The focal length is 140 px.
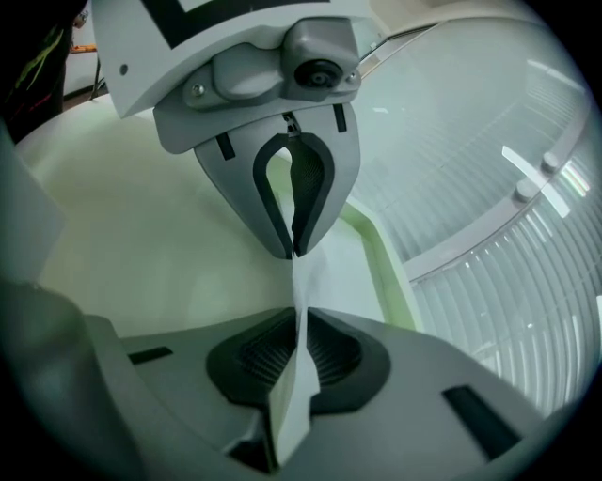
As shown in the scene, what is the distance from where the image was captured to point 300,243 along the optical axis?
126mm

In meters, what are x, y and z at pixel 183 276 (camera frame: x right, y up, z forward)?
(-0.087, -0.027, 0.086)

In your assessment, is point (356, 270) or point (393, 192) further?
point (393, 192)

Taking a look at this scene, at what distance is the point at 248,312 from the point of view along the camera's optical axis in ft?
0.32

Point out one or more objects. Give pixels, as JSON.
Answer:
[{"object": "ribbed glass wall", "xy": [507, 236]}, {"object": "paper", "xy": [304, 283]}]

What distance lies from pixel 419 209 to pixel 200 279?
1.087ft

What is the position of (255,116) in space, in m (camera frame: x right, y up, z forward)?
(-0.028, 0.074, 0.068)

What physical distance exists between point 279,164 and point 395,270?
0.19 metres

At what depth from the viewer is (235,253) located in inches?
4.57

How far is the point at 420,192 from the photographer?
221mm

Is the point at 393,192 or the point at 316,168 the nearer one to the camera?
the point at 316,168

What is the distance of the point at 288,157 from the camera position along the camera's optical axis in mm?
147

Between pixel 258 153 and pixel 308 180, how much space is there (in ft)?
0.15

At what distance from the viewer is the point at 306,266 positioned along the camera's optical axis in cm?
14.4

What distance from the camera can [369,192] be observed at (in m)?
0.32

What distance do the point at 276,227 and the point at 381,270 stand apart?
0.16 metres

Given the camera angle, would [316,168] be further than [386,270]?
No

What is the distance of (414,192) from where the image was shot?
233 millimetres
